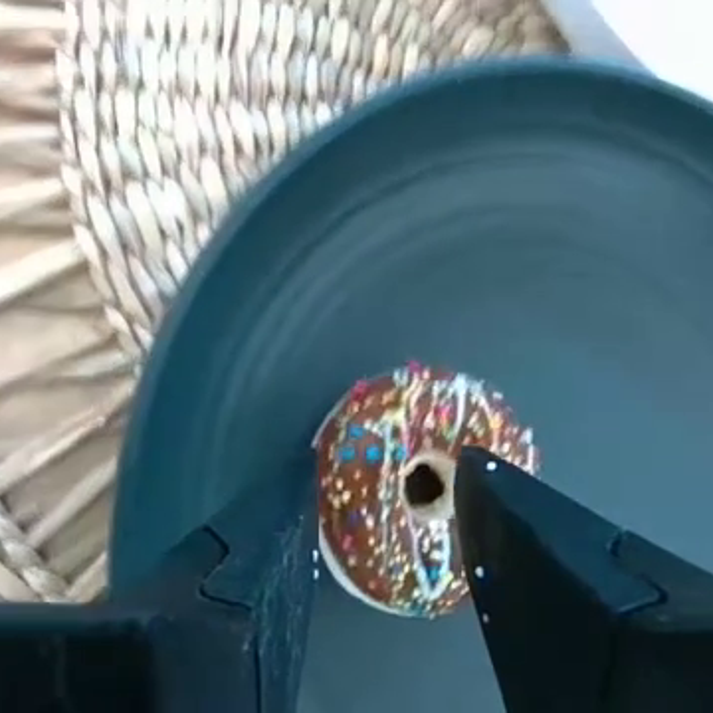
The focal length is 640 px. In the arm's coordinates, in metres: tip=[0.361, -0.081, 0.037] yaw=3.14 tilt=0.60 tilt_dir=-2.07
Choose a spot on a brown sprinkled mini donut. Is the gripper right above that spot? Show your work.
Brown sprinkled mini donut: pixel (418, 488)
Going straight down, the gripper lands at: (347, 475)
Gap right in the image: about 0.018 m
Gap up in the image: about -0.003 m
Image right, in the arm's axes = (cos(yaw), sin(yaw)) = (cos(3.14), sin(3.14)) = (-1.000, 0.002)
Image up, in the arm's axes = (-sin(yaw), cos(yaw)) = (-0.002, -1.000)
Move = gap right * image right + gap up * image up = 0.018 * (-1.000, 0.002) + (-0.003) * (-0.002, -1.000) = (-0.018, 0.003) m
Goal = tip + move = (0.361, -0.081) + (-0.018, 0.003) = (0.343, -0.078) m
Distance to move = sqrt((-0.018)^2 + 0.003^2) = 0.018 m
Lined up (within 0.02 m)? 0.018 < 0.02, so yes
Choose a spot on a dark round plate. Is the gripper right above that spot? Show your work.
Dark round plate: pixel (658, 337)
Going straight down, the gripper lands at: (347, 475)
Gap right in the image: about 0.091 m
Gap up in the image: about 0.034 m
Image right, in the arm's axes = (cos(yaw), sin(yaw)) = (cos(3.14), sin(3.14)) = (-1.000, 0.002)
Image up, in the arm's axes = (-sin(yaw), cos(yaw)) = (-0.002, -1.000)
Move = gap right * image right + gap up * image up = 0.091 * (-1.000, 0.002) + 0.034 * (-0.002, -1.000) = (-0.091, -0.034) m
Goal = tip + move = (0.361, -0.081) + (-0.091, -0.034) = (0.270, -0.115) m
Distance to move = sqrt((-0.091)^2 + (-0.034)^2) = 0.097 m
Lined up (within 0.02 m)? 0.097 >= 0.02, so no
